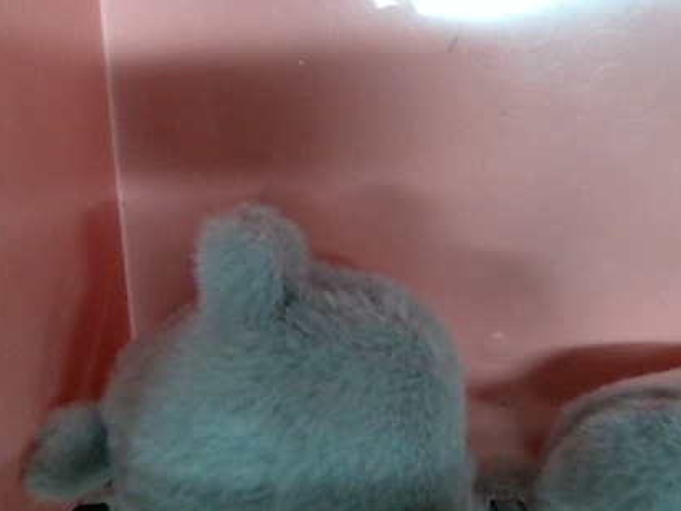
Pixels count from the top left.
Please tell me the depth of the surface at 468,114 as seen from the camera.

I'd say 0.164 meters.

At which pixel can you see the grey plush toy, and how far away, in m? It may not be in the frame, in which case answer N/A.

291,429, 0.130 meters

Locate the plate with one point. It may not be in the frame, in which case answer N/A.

N/A

What distance is there between the surface at 557,232 and the surface at 265,422?

I'd say 0.094 meters.

